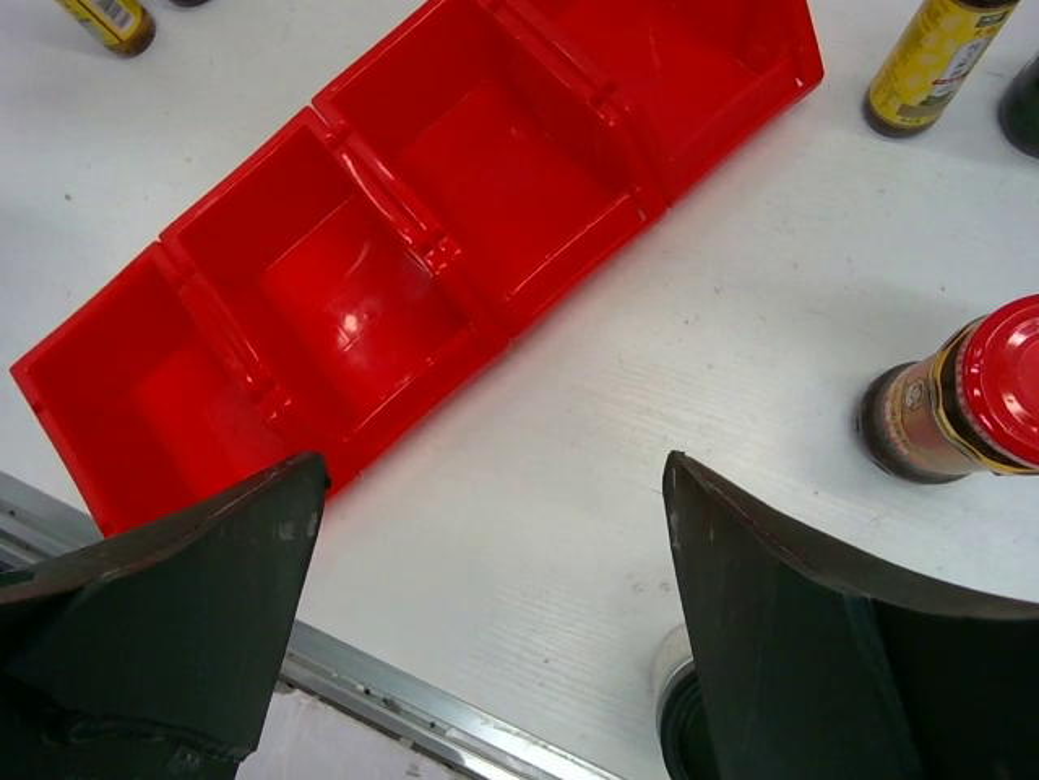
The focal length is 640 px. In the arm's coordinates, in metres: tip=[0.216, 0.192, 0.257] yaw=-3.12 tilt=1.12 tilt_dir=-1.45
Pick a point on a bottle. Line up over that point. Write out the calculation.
Bottle: pixel (950, 33)
Spot straight below the gripper: (590, 513)
Gap right in the image ≈ 0.186 m
Gap up in the image ≈ 0.225 m
Image right, in the arm's axes = (cos(yaw), sin(yaw)) = (cos(-3.12), sin(-3.12)) = (-1.000, -0.022)
Image up, in the arm's axes = (-sin(yaw), cos(yaw)) = (0.022, -1.000)
Move = gap right · image right + gap up · image up = 0.186 · (-1.000, -0.022) + 0.225 · (0.022, -1.000) = (-0.181, -0.229) m
Goal = tip + move = (0.216, 0.192) + (-0.181, -0.229) = (0.035, -0.037) m
Distance to move = √((-0.181)² + (-0.229)²) = 0.292 m
Lined up before moving (within 0.02 m)? 0.292 ≥ 0.02, so no
